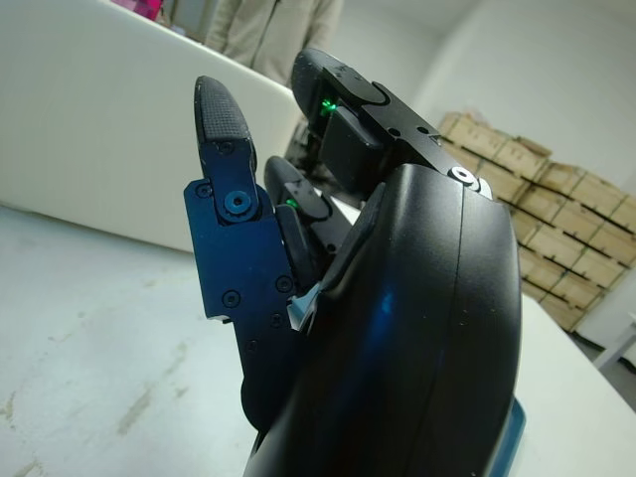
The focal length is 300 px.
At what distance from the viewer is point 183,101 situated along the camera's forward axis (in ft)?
0.763

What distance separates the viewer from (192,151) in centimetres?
25.6
